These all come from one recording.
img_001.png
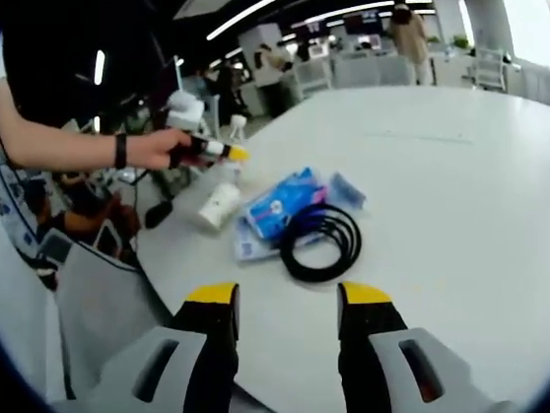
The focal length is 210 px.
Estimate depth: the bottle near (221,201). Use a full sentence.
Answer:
The range from the camera to the bottle near (221,201) is 0.365 m.
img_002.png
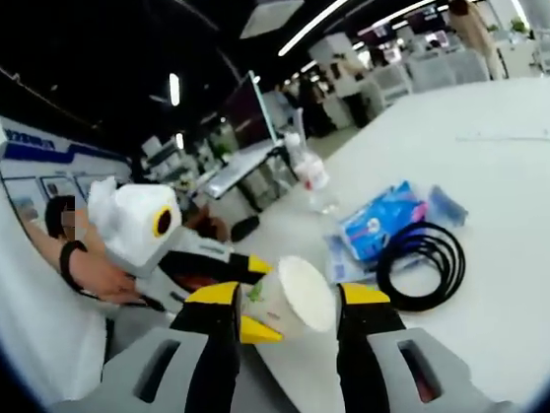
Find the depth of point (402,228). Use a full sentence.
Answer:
The z-distance from the camera to point (402,228) is 0.226 m.
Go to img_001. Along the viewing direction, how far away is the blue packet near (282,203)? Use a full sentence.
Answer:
Relative to the camera, the blue packet near (282,203) sits at a depth of 0.343 m.
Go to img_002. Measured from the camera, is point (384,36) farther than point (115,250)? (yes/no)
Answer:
Yes
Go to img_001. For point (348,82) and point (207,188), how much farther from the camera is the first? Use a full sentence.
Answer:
The depth gap between point (207,188) and the farther point (348,82) is 0.420 m.
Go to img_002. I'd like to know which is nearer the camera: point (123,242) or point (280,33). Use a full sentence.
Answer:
Point (123,242) and point (280,33) differ in depth, and the closer of them is point (123,242).
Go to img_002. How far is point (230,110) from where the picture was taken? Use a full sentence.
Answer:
In camera coordinates, point (230,110) has a depth of 0.791 m.
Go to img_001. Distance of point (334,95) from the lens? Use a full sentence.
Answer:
Relative to the camera, point (334,95) sits at a depth of 0.922 m.
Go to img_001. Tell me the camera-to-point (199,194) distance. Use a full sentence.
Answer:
The depth of point (199,194) is 0.544 m.
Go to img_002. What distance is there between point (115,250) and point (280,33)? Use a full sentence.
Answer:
As the crow flies, point (115,250) to point (280,33) is 4.552 m.
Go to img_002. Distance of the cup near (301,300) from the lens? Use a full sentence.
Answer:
The distance from the camera to the cup near (301,300) is 0.151 m.
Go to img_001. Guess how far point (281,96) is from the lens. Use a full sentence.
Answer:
Point (281,96) lies at roughly 3.298 m from the camera.
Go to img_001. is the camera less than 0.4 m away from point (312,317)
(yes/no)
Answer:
Yes
